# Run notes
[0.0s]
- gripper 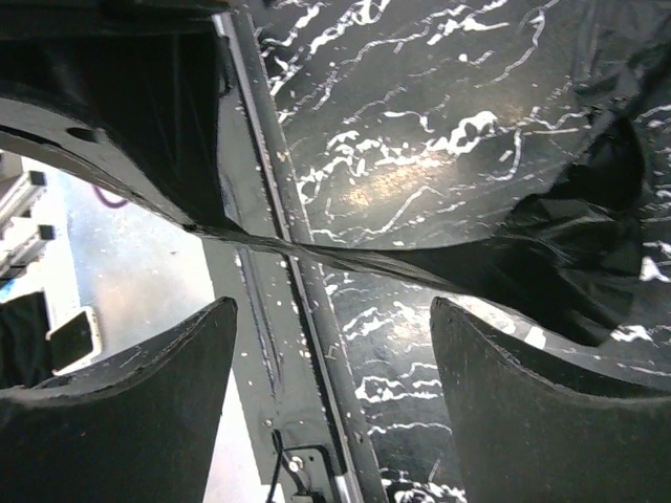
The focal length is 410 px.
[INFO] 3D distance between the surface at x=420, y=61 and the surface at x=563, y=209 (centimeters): 17.6
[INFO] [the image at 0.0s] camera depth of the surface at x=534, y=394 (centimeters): 7.3
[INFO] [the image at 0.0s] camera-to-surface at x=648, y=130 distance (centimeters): 27.1
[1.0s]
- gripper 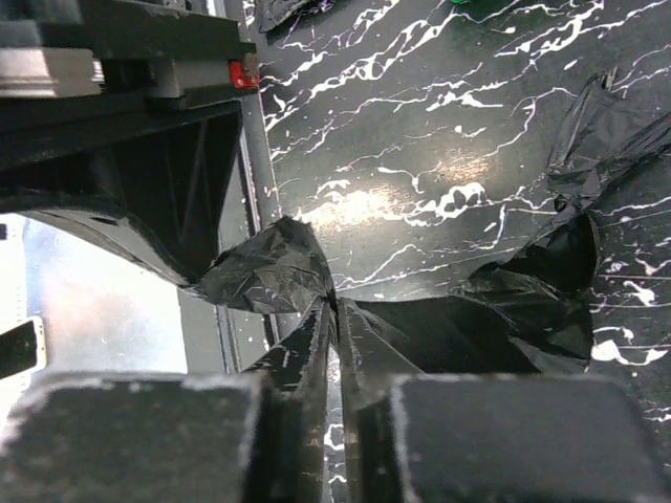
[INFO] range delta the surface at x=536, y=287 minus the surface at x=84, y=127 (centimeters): 21.9
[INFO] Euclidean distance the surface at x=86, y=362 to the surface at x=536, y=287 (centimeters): 58.0
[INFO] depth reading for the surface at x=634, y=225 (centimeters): 29.5
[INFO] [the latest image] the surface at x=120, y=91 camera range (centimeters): 9.4
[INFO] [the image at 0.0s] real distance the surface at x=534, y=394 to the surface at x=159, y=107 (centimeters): 13.2
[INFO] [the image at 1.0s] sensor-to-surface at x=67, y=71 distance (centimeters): 7.4
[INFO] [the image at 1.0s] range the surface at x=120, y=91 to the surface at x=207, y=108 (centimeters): 3.6
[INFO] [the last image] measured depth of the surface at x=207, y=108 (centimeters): 12.7
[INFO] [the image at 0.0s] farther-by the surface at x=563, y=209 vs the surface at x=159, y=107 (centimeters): 16.2
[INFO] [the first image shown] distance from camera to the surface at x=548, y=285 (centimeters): 28.2
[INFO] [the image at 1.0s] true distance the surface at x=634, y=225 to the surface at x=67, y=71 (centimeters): 34.4
